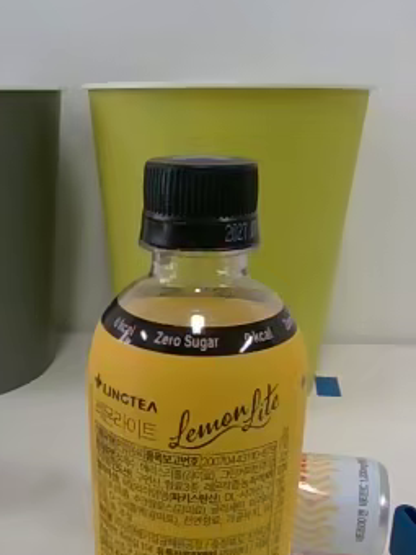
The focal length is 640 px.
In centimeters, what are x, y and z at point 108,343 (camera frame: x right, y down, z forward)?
(-2.6, 1.7, 16.5)

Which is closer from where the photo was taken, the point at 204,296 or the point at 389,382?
the point at 204,296

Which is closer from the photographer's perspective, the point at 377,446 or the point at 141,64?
the point at 377,446

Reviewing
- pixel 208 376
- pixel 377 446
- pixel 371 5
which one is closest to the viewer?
pixel 208 376

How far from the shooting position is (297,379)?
16.9 cm

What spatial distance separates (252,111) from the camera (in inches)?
15.23

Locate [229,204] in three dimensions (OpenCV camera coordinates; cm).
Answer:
(0.5, -1.7, 16.1)

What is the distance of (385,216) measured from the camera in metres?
0.588

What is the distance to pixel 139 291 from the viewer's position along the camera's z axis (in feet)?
0.560

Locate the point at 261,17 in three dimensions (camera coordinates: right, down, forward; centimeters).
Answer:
(4.2, -20.6, 53.8)

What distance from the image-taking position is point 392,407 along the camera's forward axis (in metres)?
0.499

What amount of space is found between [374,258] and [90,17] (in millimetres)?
320

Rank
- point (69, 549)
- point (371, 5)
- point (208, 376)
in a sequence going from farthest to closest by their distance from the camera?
point (371, 5), point (69, 549), point (208, 376)

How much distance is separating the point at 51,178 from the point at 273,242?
0.188 metres

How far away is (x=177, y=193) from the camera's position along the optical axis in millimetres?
160

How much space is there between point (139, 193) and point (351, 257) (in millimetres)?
250

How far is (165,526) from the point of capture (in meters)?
0.164

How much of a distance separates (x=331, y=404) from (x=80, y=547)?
24.6cm

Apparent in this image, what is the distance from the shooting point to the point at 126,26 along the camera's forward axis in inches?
21.21

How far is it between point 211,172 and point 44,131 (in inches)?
13.68

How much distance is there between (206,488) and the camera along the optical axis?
6.31 inches

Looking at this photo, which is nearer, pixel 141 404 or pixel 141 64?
pixel 141 404

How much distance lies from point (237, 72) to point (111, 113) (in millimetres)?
166
